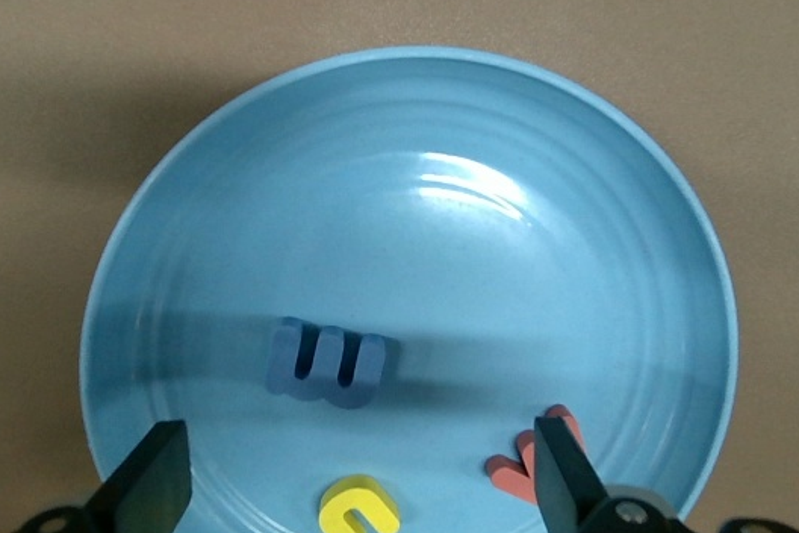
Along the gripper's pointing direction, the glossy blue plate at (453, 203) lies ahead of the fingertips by 3 cm.
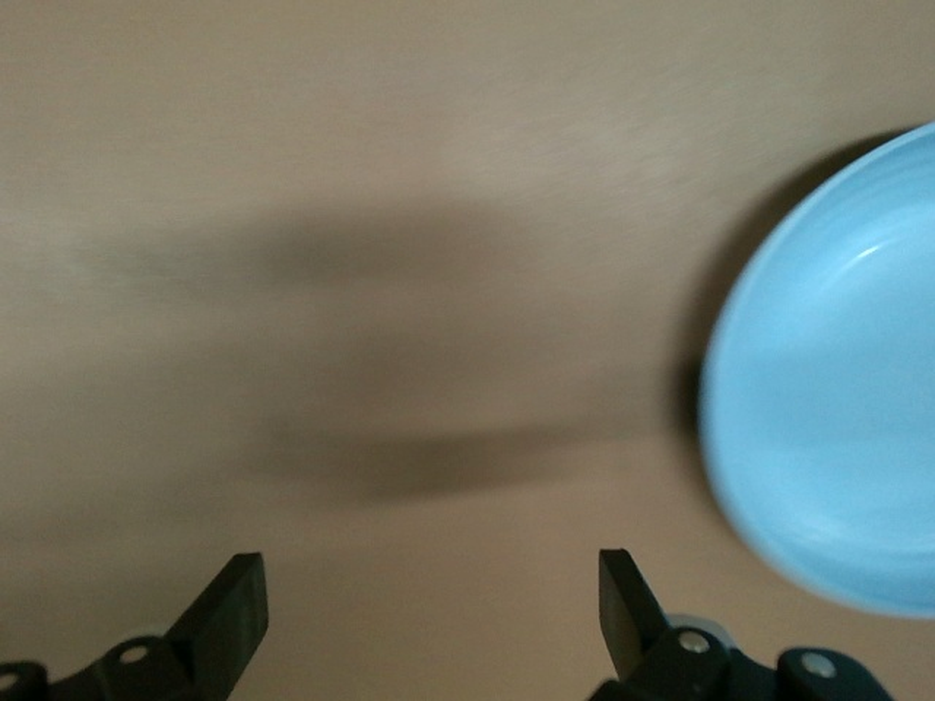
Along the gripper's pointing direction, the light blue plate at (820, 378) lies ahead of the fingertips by 7 cm.
